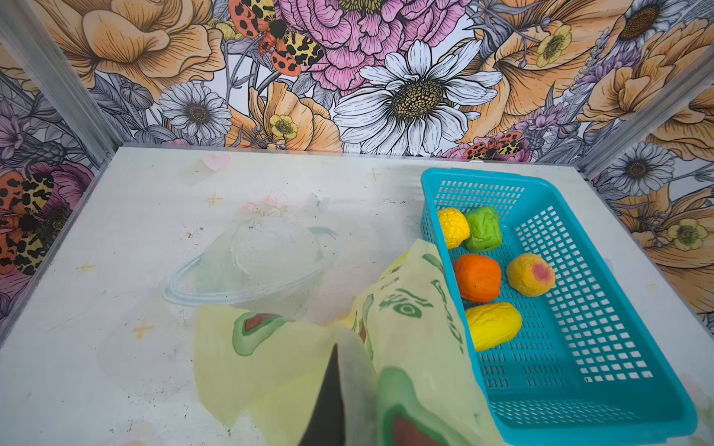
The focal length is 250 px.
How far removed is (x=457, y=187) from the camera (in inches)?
18.19

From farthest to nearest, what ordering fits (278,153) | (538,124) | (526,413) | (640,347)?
1. (538,124)
2. (278,153)
3. (640,347)
4. (526,413)

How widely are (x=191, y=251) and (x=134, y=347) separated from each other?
0.14 m

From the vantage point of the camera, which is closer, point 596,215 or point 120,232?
point 120,232

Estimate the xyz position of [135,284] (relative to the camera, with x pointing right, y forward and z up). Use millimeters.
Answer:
(-313, 369, -97)

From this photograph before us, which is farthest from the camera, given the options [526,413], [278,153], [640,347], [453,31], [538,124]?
[538,124]

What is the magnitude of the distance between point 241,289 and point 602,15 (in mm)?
747

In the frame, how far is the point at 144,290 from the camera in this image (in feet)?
1.20

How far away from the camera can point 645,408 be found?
0.30 meters

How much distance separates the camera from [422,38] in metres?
0.44

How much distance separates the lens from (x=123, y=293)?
36.0 cm

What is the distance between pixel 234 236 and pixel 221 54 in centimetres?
29.4

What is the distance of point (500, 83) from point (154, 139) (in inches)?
29.23

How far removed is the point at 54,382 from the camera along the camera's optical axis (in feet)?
0.97

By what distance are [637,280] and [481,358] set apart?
411 mm

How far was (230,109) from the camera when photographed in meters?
0.51

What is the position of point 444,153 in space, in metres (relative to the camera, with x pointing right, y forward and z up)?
(0.251, 0.651, 0.149)

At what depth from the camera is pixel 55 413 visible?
0.28 metres

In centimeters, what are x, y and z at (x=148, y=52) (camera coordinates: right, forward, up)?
(-33.5, 41.9, 25.3)

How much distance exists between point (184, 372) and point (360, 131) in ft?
1.66

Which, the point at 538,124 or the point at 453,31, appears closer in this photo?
the point at 453,31

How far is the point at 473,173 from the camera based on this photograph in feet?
1.48

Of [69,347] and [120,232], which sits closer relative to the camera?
[69,347]
